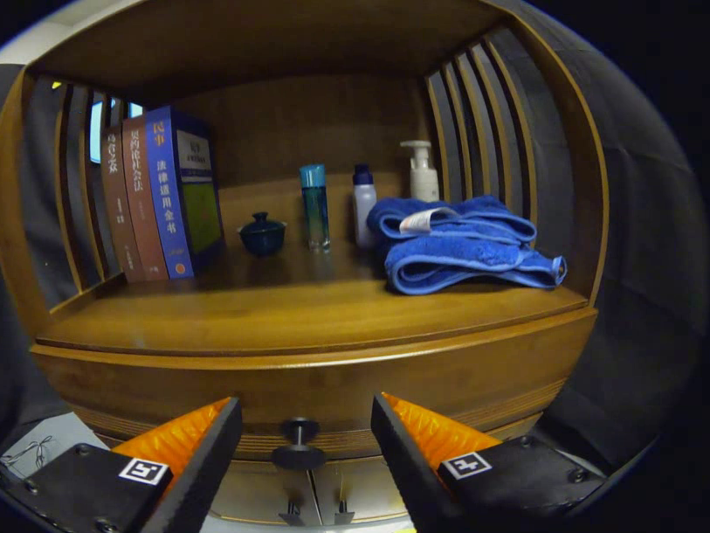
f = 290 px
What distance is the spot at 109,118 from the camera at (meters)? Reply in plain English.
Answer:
The depth of the spot at 109,118 is 0.250 m.
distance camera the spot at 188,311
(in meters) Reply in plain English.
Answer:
From the viewpoint of this photo, the spot at 188,311 is 0.224 m away.
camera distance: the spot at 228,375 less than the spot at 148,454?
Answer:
Nope.
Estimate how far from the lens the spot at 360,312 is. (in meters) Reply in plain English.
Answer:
The camera sees the spot at 360,312 at a depth of 0.217 m.
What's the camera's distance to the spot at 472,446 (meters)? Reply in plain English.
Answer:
Relative to the camera, the spot at 472,446 sits at a depth of 0.079 m.
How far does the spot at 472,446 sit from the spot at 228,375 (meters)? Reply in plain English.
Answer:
The real-world distance between the spot at 228,375 and the spot at 472,446 is approximately 0.141 m.
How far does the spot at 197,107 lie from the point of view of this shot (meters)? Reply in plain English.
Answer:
The estimated depth of the spot at 197,107 from the camera is 0.404 m.
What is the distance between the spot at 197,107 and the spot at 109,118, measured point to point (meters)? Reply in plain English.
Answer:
In the real scene, the spot at 197,107 and the spot at 109,118 are separated by 0.189 m, point to point.
